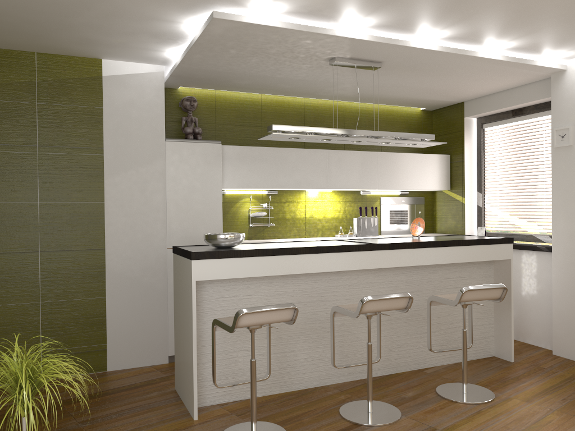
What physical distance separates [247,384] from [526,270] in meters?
3.19

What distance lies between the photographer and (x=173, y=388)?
3.96 m

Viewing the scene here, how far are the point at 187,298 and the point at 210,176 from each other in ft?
5.24

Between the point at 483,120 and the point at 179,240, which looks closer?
the point at 179,240

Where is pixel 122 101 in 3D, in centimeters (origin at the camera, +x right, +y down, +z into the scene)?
(-147, -102, 444)

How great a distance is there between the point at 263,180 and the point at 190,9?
6.94ft

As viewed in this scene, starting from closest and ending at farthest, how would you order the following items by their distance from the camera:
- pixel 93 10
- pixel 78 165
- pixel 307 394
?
pixel 93 10 < pixel 307 394 < pixel 78 165

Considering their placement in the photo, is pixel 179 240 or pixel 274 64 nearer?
pixel 274 64

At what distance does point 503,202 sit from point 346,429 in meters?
3.55

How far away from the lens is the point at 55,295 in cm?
423

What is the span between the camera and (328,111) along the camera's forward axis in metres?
5.81

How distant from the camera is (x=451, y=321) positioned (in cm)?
450

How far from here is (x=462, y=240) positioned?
4280 millimetres

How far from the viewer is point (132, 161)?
14.7 feet

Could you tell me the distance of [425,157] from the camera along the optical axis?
19.6 feet

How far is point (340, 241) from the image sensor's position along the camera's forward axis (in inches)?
173

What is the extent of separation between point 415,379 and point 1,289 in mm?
3471

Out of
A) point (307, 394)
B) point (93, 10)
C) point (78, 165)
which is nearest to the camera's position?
point (93, 10)

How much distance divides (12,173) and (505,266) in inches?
172

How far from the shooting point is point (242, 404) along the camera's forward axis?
361cm

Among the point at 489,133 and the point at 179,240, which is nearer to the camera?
the point at 179,240

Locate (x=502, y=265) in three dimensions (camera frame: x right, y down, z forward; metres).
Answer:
(1.99, 0.46, 4.61)

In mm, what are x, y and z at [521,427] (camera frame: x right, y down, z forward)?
(1500, 1356, 3186)
